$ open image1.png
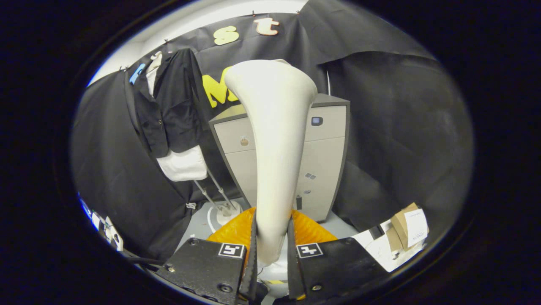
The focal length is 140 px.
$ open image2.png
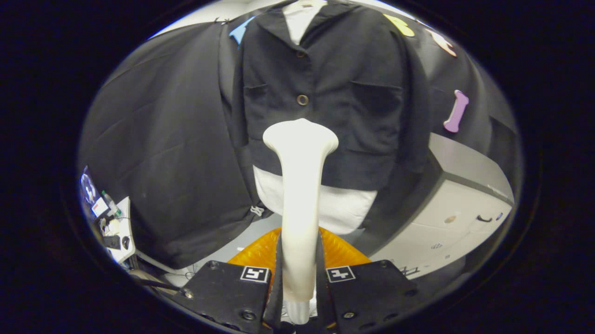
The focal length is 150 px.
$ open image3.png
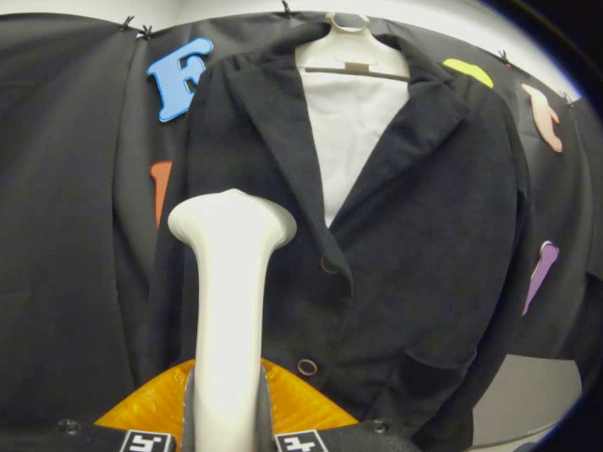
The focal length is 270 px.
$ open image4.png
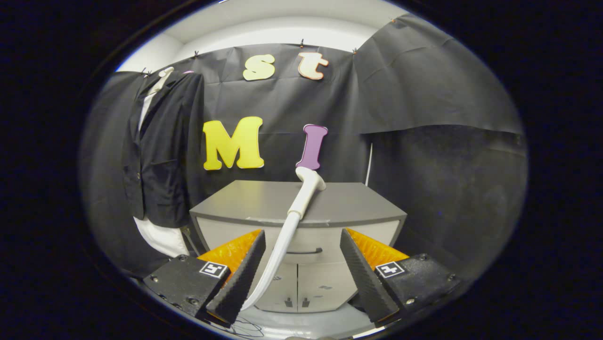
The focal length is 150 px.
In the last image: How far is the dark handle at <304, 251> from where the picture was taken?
~34.5 cm
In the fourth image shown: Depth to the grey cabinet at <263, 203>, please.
~40.6 cm
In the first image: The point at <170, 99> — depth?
~27.9 cm
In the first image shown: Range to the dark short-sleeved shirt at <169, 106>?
~28.6 cm
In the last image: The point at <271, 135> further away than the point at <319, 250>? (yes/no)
yes
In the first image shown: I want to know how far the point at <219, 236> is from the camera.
~7.8 cm
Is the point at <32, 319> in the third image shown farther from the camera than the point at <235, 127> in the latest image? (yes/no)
no
